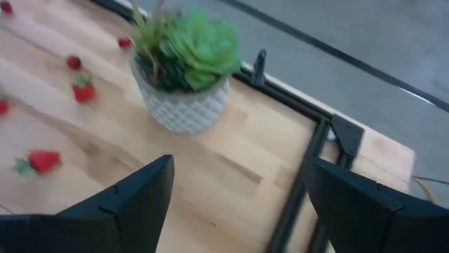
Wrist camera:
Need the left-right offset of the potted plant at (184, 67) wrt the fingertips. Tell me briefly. Approximately 5.4 centimeters left.
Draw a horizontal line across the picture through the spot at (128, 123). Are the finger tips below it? Yes.
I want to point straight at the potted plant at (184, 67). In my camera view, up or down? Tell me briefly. The answer is up.
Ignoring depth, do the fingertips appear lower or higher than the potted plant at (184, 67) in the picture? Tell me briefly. The fingertips are lower in the picture.
